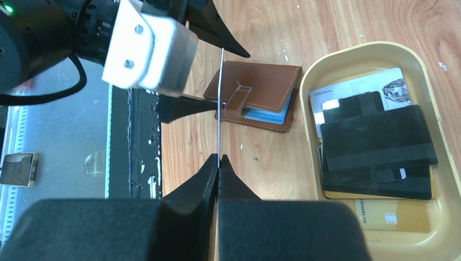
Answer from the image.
Question: Would you mind estimating how wide the black card @ x=380, y=141 is?
A: 2.1 inches B: 1.4 inches C: 4.8 inches D: 3.2 inches
Answer: A: 2.1 inches

Question: Report the depth value at the black card @ x=380, y=141.
A: 5.1 inches B: 8.5 inches
Answer: B: 8.5 inches

